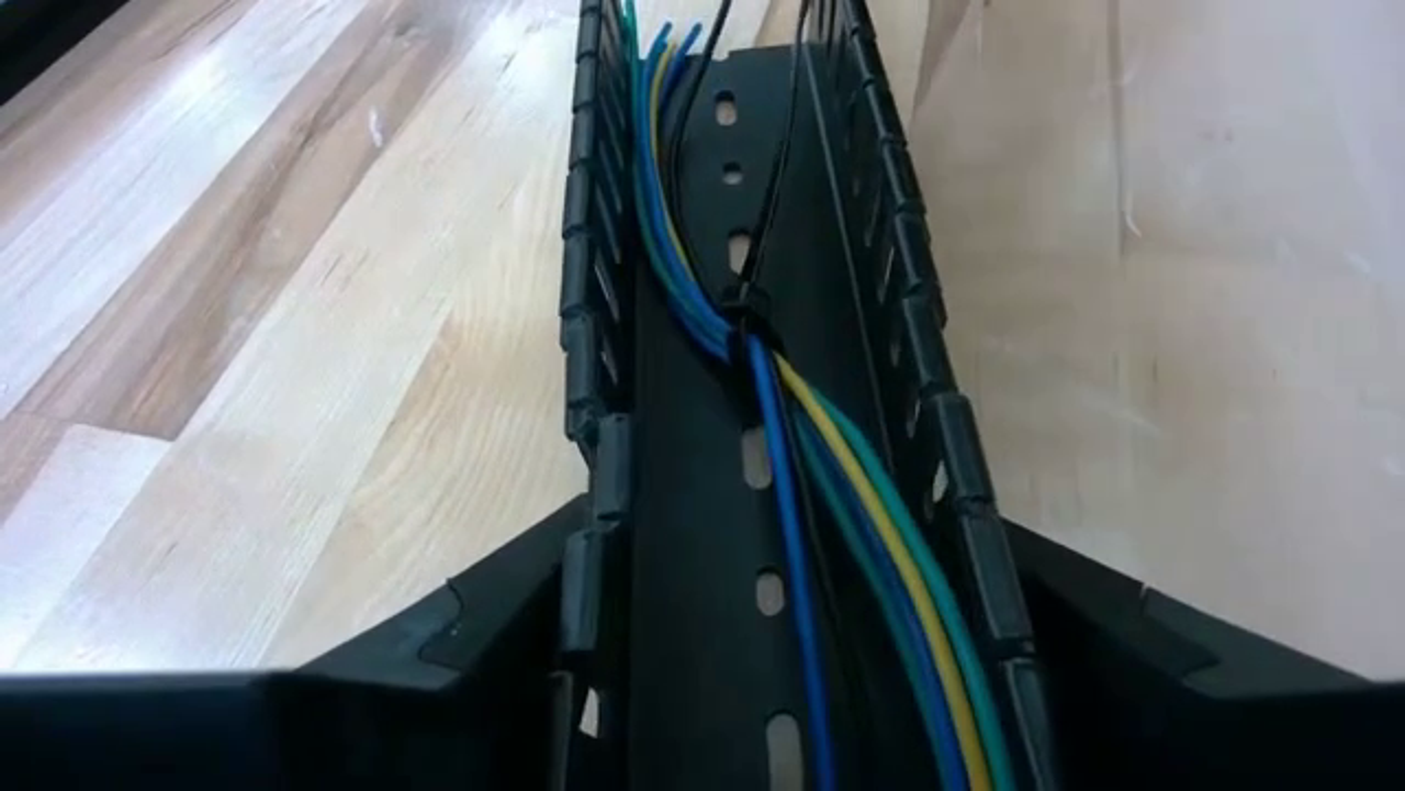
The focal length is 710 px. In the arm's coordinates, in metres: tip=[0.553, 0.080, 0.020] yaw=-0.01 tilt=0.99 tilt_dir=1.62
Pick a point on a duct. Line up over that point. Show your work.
Duct: pixel (686, 484)
Going straight down, the gripper lands at: (775, 537)
Error right in the picture ≈ -0.014 m
Error up in the picture ≈ 0.012 m
Picture right, in the arm's axes = (cos(yaw), sin(yaw)) = (cos(-0.01), sin(-0.01)) = (1.000, -0.010)
Picture up, in the arm's axes = (-sin(yaw), cos(yaw)) = (0.010, 1.000)
Move = error right × picture right + error up × picture up = -0.014 × (1.000, -0.010) + 0.012 × (0.010, 1.000) = (-0.014, 0.012) m
Goal = tip + move = (0.553, 0.080) + (-0.014, 0.012) = (0.539, 0.092) m
Length of the move = √((-0.014)² + 0.012²) = 0.018 m
Lined up before the move (within 0.02 m)? 0.018 < 0.02, so yes
